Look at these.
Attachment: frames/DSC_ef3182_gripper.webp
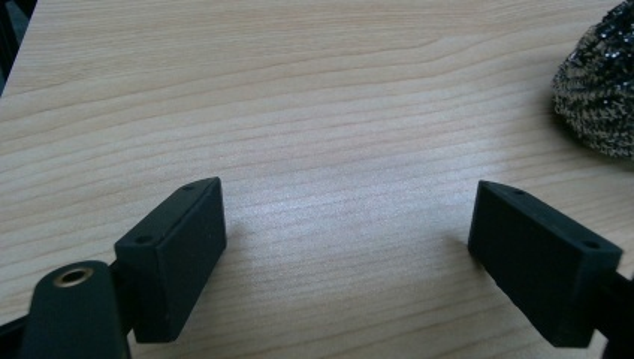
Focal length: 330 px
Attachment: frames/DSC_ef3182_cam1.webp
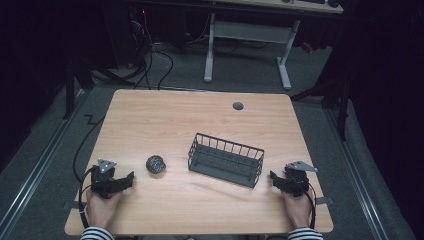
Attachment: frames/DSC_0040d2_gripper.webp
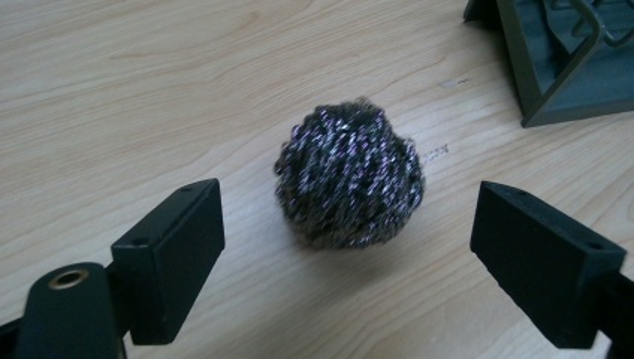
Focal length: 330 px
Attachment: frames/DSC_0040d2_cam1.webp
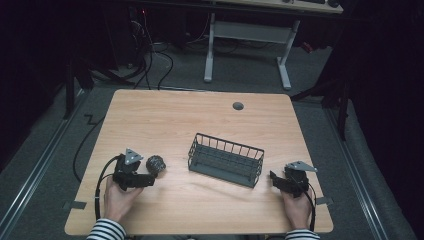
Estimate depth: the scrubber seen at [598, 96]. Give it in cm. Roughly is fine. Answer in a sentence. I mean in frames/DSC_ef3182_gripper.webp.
Along the camera's viewing axis, the scrubber seen at [598, 96] is 10 centimetres out.
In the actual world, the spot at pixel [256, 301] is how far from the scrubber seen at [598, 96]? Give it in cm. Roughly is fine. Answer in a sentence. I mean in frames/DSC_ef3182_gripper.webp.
The scrubber seen at [598, 96] lies at a distance from the spot at pixel [256, 301] of about 13 centimetres.
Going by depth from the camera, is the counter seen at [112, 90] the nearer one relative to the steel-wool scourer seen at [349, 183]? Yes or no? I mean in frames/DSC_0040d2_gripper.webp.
no
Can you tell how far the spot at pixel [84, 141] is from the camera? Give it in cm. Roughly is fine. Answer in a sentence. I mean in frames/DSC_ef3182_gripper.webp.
Measured from the camera, the spot at pixel [84, 141] is 12 centimetres away.
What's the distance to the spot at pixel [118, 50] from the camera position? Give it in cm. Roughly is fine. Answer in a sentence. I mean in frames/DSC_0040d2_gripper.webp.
The spot at pixel [118, 50] appears at a camera distance of 21 centimetres.
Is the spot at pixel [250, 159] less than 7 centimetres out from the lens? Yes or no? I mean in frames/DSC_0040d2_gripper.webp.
no
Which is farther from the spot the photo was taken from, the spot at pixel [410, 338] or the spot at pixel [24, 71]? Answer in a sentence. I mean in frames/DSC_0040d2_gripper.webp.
Of the spot at pixel [410, 338] and the spot at pixel [24, 71], the one with the larger depth is the spot at pixel [24, 71].
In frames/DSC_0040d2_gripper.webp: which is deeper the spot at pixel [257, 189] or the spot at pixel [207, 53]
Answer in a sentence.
Between the spot at pixel [207, 53] and the spot at pixel [257, 189], the one that lies farther from the camera is the spot at pixel [207, 53].
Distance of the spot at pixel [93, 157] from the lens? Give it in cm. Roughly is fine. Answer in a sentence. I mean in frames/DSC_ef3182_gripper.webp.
The spot at pixel [93, 157] has a depth from the camera of 12 centimetres.
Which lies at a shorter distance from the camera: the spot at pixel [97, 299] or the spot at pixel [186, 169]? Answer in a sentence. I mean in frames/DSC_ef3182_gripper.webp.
Of the spot at pixel [186, 169] and the spot at pixel [97, 299], the one nearer the lens is the spot at pixel [97, 299].
